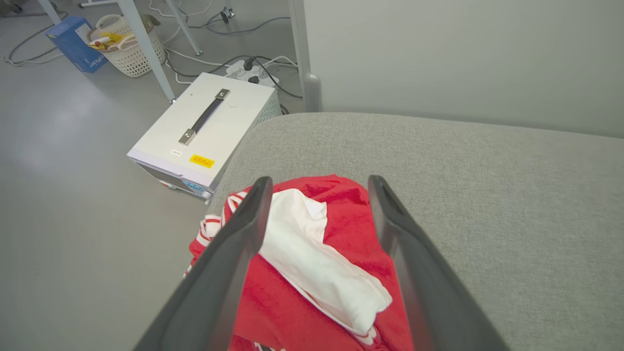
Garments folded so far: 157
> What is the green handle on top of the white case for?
The handle on the white case is black, not green, and it looks meant for carrying the case.
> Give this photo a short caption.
Red and white garment between gripper fingers
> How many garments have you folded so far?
I have folded 157 garments so far.
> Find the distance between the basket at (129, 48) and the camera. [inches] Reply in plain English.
Looks like 35.4 inches.
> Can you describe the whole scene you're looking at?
A crumpled red and white piece of clothing lies on a grey surface, between two dark gripper fingers. To the left, on a grey floor, there is a white case with a black handle, and farther back a white basket, a blue box and some cables. A plain pale panel stands behind the grey surface.
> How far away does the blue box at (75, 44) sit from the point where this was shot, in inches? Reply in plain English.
That's 38.1 inches.
